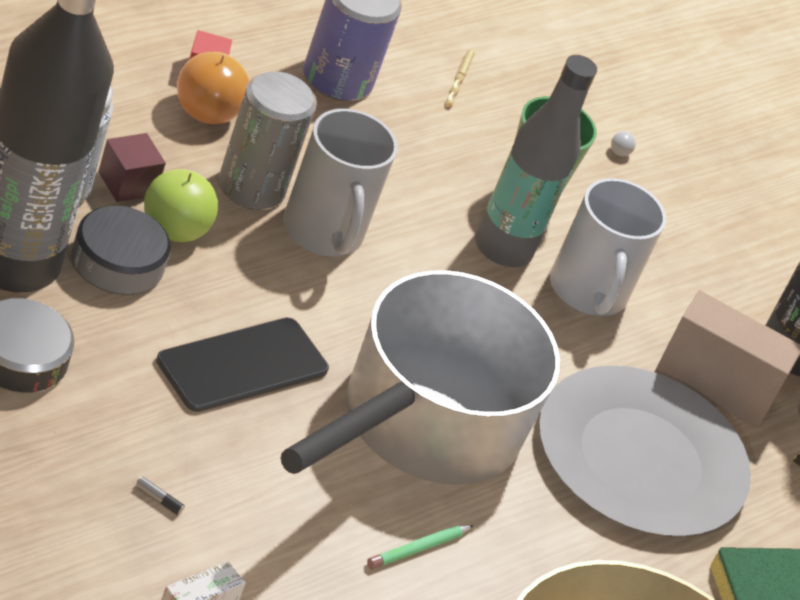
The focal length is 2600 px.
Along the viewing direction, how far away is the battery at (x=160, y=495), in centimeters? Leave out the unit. 215
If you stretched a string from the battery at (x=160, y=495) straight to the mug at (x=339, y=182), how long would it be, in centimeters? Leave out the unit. 37
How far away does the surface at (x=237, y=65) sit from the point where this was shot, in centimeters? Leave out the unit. 248
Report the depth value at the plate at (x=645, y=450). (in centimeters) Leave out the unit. 236
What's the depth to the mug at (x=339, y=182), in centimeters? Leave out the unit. 236
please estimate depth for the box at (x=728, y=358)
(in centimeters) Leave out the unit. 239
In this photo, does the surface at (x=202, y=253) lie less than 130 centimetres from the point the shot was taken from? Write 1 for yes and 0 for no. 0
